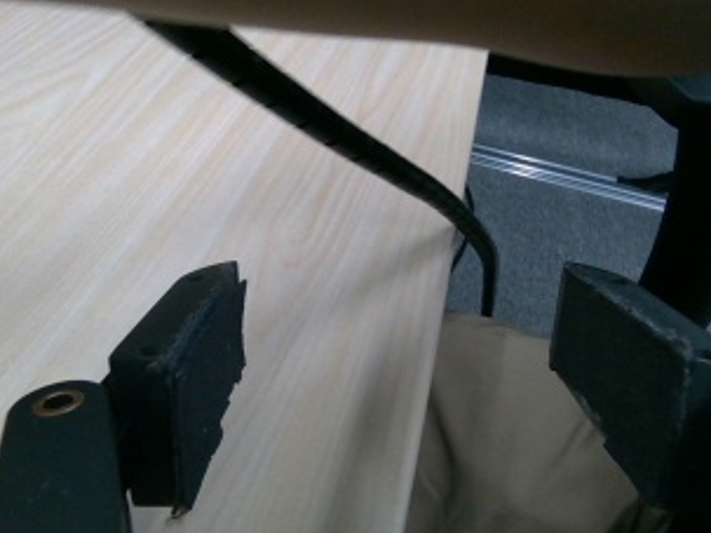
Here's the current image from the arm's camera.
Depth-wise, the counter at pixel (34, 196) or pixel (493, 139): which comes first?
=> The counter at pixel (34, 196)
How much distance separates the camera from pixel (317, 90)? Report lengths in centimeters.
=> 31.9 centimeters
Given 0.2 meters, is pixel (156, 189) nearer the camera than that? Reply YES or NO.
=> NO
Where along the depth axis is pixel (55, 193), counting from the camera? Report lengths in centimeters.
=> 23.9 centimeters
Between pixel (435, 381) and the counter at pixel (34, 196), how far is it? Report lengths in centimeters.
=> 21.4 centimeters
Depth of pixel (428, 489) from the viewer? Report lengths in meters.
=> 0.238 meters
